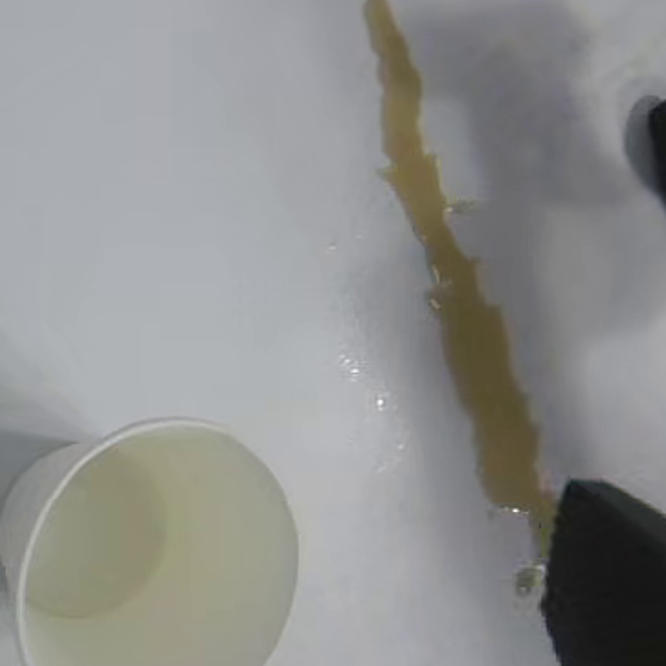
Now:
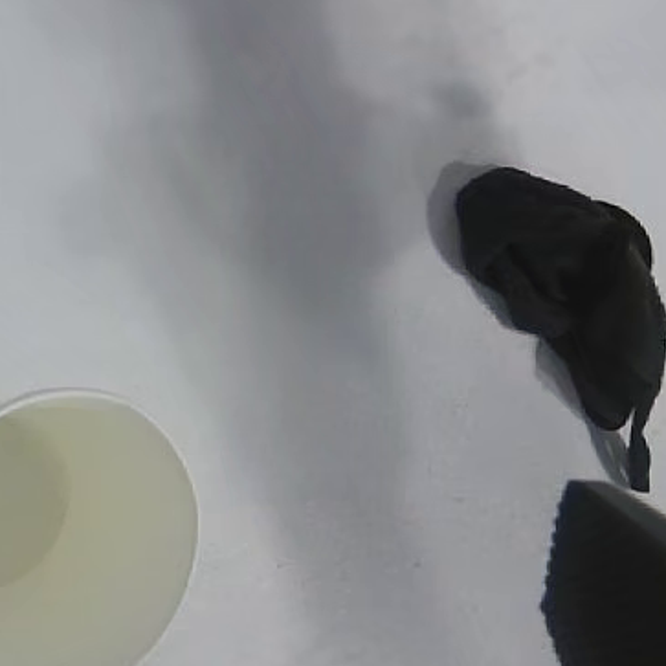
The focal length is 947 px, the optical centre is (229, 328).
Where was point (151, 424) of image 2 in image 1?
[249, 453]
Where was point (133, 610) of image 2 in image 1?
[236, 639]
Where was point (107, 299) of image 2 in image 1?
[203, 328]
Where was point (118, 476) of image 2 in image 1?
[218, 503]
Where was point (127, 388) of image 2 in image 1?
[225, 415]
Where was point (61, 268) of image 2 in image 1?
[158, 298]
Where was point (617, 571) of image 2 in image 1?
on the gripper
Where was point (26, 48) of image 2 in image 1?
[120, 85]
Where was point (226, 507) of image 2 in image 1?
[327, 533]
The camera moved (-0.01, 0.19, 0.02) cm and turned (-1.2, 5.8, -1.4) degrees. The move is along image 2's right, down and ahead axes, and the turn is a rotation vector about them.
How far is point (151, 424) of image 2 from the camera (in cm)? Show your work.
In image 1: (249, 453)
Lens distortion: small
With the camera's turn undone = (249, 453) rotated by (1.2, -5.8, 1.4) degrees = (150, 432)
Shift in y = 432 - 424 = 8 px, too small to triangulate
Estimated depth ≈ 23.8 cm
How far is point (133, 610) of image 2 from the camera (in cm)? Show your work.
In image 1: (236, 639)
Lens distortion: small
With the camera's turn undone = (236, 639) rotated by (1.2, -5.8, 1.4) degrees = (133, 617)
Shift in y = 617 - 610 = 7 px, too small to triangulate
Estimated depth ≈ 25.1 cm
